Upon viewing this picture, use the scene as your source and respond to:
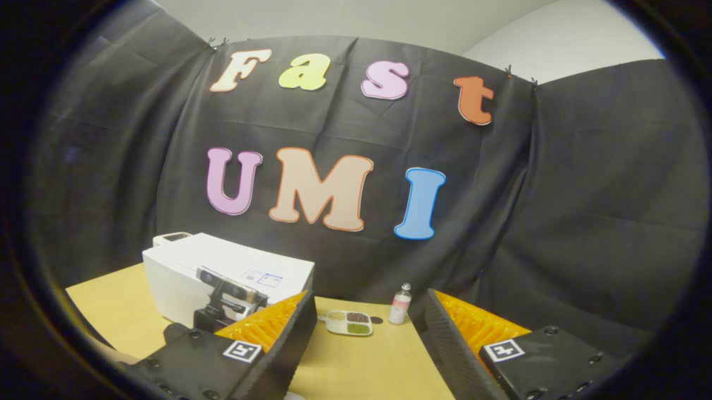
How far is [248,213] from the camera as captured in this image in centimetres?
84.1

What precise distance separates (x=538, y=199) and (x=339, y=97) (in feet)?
2.980

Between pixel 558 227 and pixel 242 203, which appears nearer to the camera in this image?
pixel 558 227

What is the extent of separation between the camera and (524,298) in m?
0.588

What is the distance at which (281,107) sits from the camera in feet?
2.688

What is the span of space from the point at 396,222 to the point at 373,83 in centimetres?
64.3

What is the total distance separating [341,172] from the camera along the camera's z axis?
829 mm

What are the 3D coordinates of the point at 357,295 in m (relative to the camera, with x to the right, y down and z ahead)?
(0.000, 0.451, 0.866)

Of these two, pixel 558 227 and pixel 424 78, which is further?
pixel 424 78

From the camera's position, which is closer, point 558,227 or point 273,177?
point 558,227

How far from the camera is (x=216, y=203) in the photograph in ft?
2.741

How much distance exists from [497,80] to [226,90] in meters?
1.276

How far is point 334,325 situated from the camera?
0.649 m

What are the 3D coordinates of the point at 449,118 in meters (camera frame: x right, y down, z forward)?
(0.374, -0.378, 0.810)

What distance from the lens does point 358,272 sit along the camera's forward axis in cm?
85.8

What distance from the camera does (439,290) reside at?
861 mm

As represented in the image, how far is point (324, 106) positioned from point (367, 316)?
91.9 cm

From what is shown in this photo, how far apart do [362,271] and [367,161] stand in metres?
0.482

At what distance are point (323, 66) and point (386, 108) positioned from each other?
0.356 meters

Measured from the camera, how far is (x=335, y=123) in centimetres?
82.0

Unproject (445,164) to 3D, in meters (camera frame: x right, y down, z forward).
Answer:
(0.349, -0.159, 0.825)
